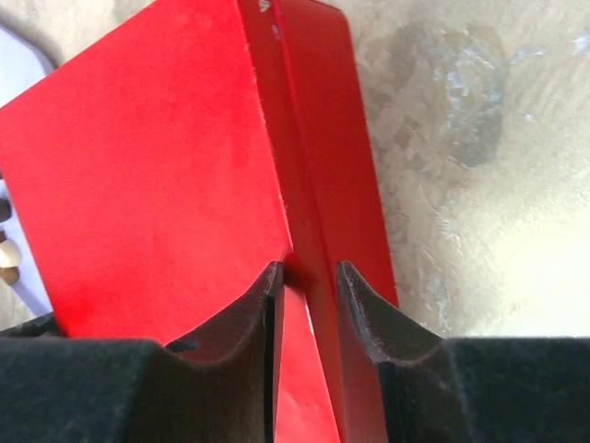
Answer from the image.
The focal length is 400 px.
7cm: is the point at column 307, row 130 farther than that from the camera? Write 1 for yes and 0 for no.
1
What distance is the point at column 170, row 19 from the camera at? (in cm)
15.3cm from the camera.
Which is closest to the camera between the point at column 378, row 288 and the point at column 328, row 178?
The point at column 328, row 178 is in front.
